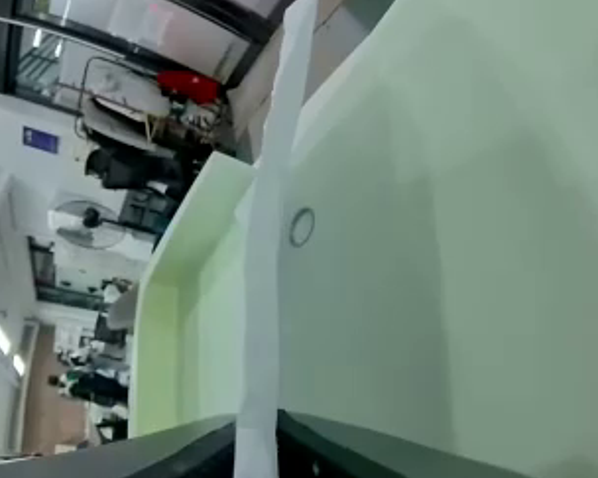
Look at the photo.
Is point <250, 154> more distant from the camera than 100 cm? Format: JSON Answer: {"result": true}
